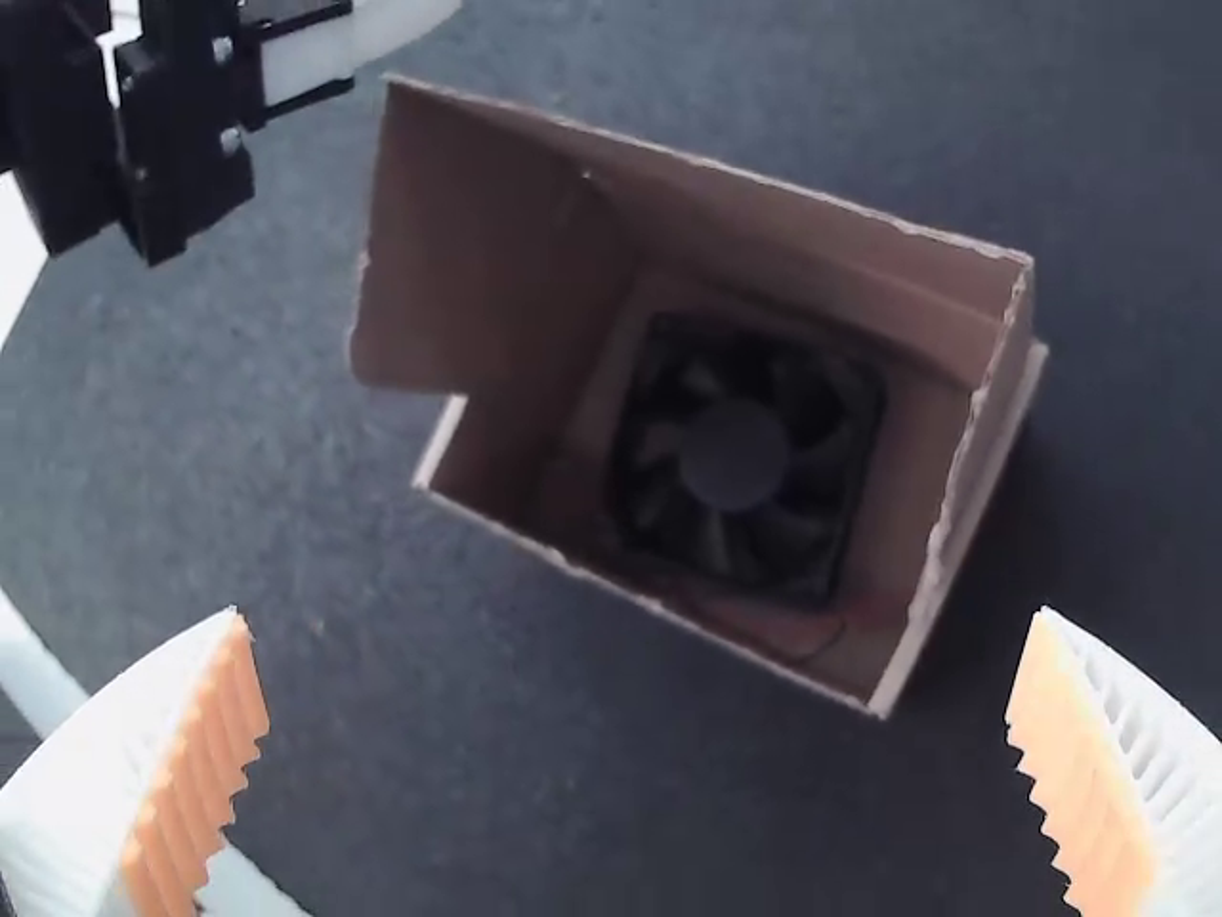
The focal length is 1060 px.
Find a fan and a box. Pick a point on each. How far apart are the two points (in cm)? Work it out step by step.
Fan: at (747, 463), depth ≈ 38.2 cm
Box: at (497, 247), depth ≈ 32.7 cm
Difference in the image plane ≈ 10.9 cm
Depth difference = 38.2 - 32.7 = 5.5 cm
Total distance = sqrt(difference in the image plane^2 + depth difference^2) = sqrt(10.9^2 + 5.5^2) = 12.2 cm
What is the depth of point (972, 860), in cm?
36.0
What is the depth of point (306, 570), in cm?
46.1
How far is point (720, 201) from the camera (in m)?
0.290
